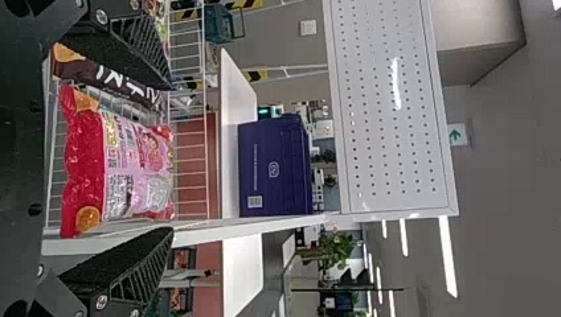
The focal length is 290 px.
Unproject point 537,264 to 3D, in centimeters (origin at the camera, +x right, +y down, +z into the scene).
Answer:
(183.1, 78.0, 206.4)

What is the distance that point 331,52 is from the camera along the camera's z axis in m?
0.537

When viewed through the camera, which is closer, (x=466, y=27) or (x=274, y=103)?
(x=466, y=27)

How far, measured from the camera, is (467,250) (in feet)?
9.946

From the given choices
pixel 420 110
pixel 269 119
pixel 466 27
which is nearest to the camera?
pixel 420 110

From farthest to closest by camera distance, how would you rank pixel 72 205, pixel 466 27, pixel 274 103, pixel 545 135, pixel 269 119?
pixel 274 103 > pixel 466 27 > pixel 545 135 > pixel 269 119 > pixel 72 205

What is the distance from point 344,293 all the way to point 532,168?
3737 millimetres

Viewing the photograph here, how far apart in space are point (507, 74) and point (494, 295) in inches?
77.38

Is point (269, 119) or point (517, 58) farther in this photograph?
point (517, 58)

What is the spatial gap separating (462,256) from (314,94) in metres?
2.419

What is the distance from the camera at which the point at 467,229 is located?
3.011 meters

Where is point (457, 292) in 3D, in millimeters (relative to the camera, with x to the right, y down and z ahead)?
(2008, 1581, 3316)

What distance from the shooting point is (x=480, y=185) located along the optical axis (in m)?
2.748

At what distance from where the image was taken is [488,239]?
266.0 centimetres

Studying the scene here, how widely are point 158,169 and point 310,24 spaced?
7.285 ft

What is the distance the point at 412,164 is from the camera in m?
0.494

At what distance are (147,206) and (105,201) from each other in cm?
8.5

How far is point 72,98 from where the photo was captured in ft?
1.108

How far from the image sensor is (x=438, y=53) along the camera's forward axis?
2.163m

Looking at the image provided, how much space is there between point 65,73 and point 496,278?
3.325 meters

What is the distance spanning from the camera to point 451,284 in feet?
11.014

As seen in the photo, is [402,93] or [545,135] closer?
[402,93]

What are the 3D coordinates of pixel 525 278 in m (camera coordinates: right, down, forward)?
(1.850, 0.929, 2.187)
